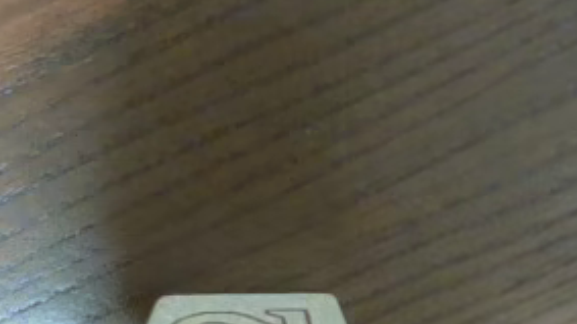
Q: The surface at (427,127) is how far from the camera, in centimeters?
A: 10.5 centimeters.
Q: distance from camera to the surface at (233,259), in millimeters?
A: 107 millimeters.
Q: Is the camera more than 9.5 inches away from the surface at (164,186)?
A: No.
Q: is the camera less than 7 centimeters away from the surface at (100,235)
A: No.
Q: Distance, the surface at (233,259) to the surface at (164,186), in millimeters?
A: 16 millimeters.
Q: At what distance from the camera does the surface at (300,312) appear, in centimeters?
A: 9.9 centimeters.
